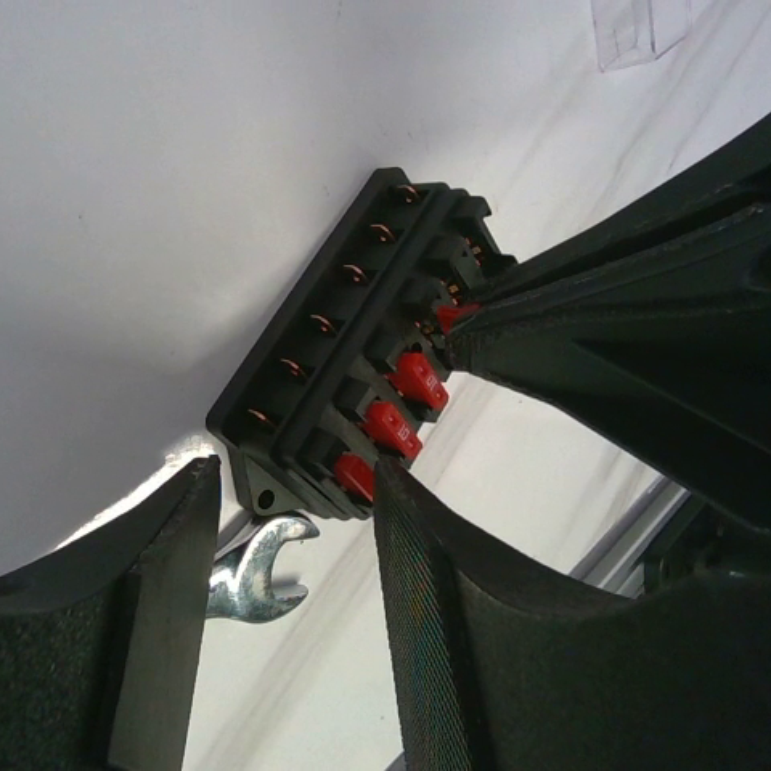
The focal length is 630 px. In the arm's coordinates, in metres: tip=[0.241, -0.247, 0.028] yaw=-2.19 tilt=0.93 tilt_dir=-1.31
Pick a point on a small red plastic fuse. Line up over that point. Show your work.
Small red plastic fuse: pixel (354, 474)
Spot straight below the gripper: (265, 462)
Error right in the image: about 0.017 m
Error up in the image: about -0.003 m
Image right, in the arm's axes = (cos(yaw), sin(yaw)) = (cos(-2.19), sin(-2.19)) = (-0.580, -0.814)
Image up, in the arm's axes = (-sin(yaw), cos(yaw)) = (0.814, -0.580)
Move = error right * image right + error up * image up = 0.017 * (-0.580, -0.814) + (-0.003) * (0.814, -0.580) = (-0.012, -0.012) m
New position = tip + move = (0.241, -0.247) + (-0.012, -0.012) = (0.229, -0.259) m
Distance to move = sqrt((-0.012)^2 + (-0.012)^2) = 0.017 m
Lined up before moving (within 0.02 m)? 0.017 < 0.02, so yes
